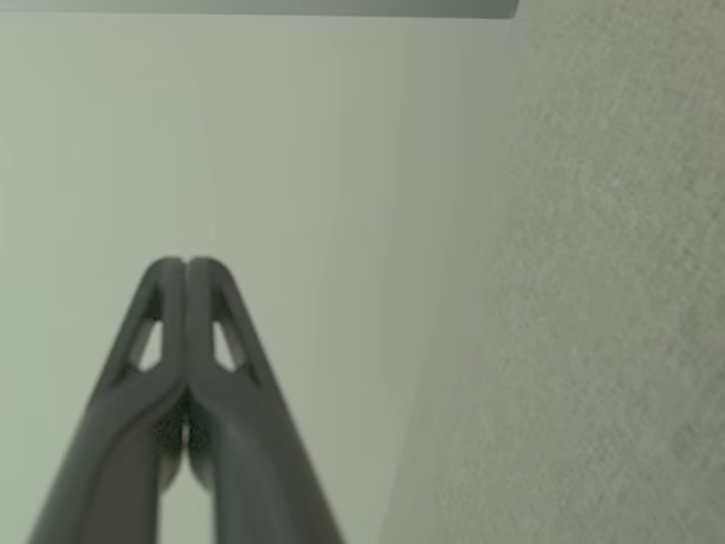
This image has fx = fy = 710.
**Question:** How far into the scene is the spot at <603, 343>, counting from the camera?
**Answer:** It's about 27.4 cm away.

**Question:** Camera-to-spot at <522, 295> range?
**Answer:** I'd estimate 34.6 cm.

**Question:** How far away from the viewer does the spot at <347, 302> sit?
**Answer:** Depth: 86.9 cm.

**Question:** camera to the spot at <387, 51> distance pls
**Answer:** The spot at <387, 51> sits about 69.2 cm away.

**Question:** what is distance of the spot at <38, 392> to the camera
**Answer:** That's 91.5 cm.

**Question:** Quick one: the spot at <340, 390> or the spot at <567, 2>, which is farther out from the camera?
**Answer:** The spot at <340, 390>.

